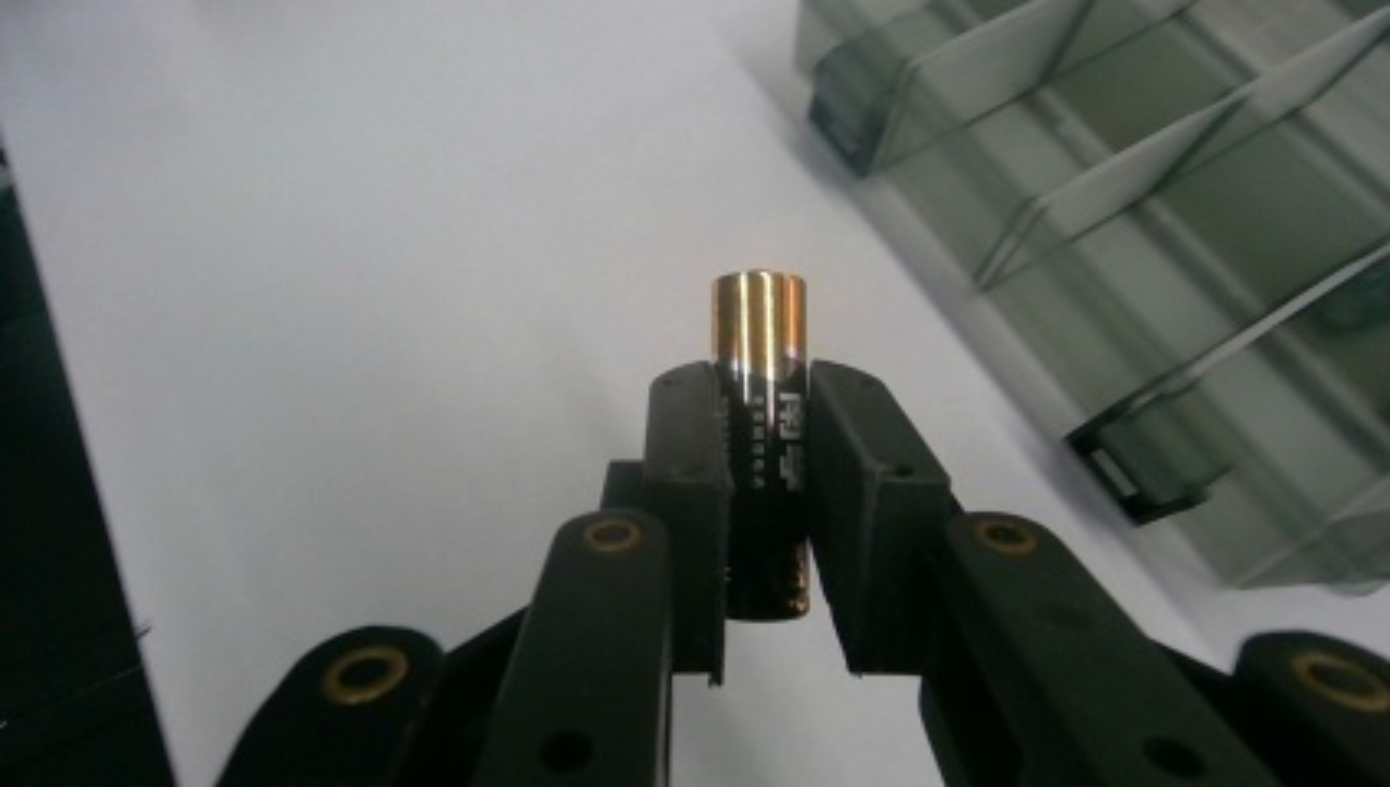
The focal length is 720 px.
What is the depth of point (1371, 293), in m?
0.17
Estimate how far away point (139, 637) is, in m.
0.17
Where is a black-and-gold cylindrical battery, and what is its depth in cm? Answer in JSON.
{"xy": [758, 296], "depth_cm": 10.9}
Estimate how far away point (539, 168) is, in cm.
21.9
